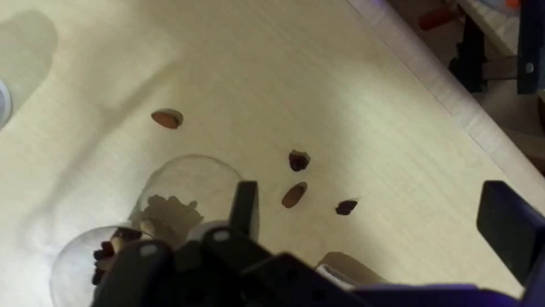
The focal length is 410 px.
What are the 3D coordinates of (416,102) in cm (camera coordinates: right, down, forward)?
(11.6, -4.1, 32.3)

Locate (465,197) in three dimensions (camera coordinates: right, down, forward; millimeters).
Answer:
(162, 37, 335)

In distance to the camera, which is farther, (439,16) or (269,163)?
(439,16)

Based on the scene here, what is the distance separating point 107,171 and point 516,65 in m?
0.349

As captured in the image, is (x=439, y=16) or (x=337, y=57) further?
(x=439, y=16)

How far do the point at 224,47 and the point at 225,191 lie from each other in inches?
4.48

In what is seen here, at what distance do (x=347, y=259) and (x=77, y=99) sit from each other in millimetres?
253

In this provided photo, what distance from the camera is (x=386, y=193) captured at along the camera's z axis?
336 mm

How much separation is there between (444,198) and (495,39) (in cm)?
14.9

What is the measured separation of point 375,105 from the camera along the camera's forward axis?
0.324 metres

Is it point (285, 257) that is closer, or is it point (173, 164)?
point (285, 257)

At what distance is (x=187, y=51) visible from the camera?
1.048 feet

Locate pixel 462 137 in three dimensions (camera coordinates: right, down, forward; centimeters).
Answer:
(15.6, -1.3, 32.7)

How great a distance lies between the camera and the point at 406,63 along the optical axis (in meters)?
0.319

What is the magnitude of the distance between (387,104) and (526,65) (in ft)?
0.379

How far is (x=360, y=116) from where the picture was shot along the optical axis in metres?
0.326

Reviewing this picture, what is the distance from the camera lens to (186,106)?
0.326 m

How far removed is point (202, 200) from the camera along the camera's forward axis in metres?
0.338

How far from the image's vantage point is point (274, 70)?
32.1 centimetres

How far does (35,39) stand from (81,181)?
0.112 metres

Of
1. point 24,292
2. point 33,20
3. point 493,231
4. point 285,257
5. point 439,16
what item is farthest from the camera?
point 439,16

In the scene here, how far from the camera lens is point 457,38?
17.72 inches

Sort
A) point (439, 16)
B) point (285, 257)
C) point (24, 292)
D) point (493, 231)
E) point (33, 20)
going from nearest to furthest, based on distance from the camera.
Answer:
point (285, 257) < point (493, 231) < point (33, 20) < point (24, 292) < point (439, 16)
